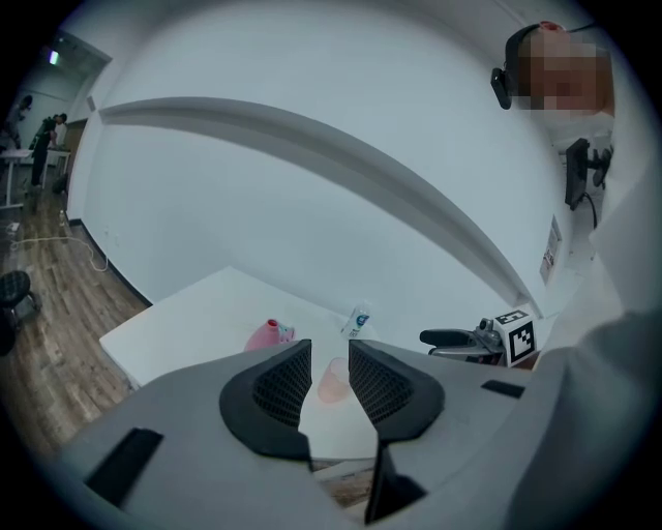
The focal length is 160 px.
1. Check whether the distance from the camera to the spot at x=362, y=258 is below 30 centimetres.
No
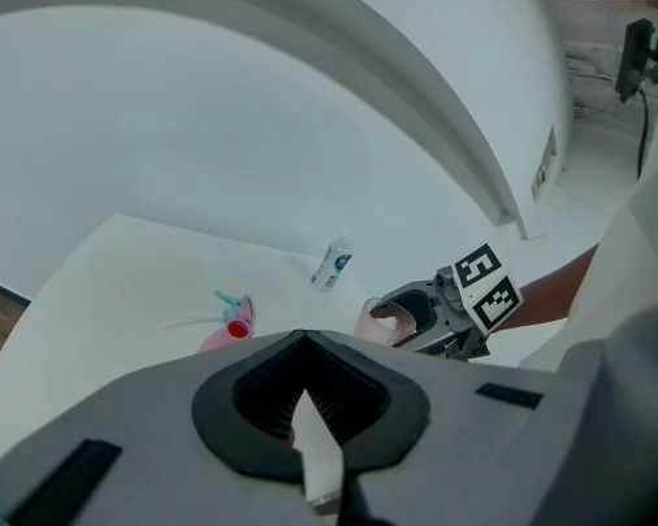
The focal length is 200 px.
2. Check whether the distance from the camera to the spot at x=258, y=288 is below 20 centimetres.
No
